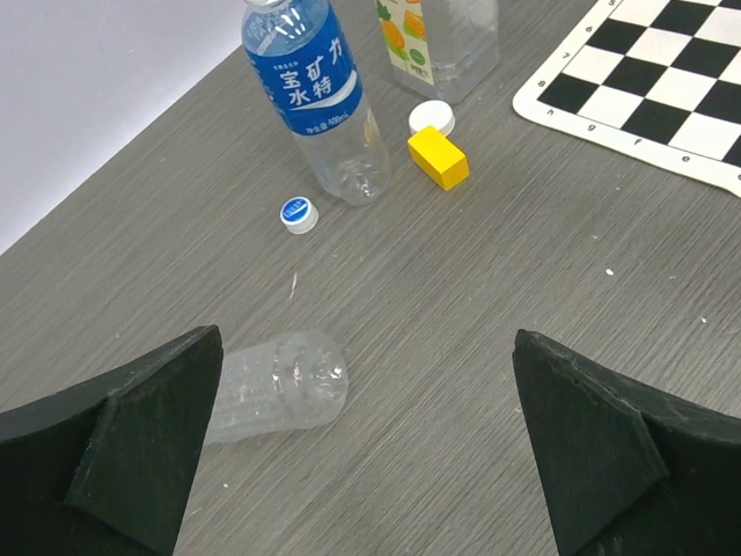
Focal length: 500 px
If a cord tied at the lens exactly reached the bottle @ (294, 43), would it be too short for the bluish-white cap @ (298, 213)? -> yes
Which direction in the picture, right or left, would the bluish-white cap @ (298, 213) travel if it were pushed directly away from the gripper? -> left
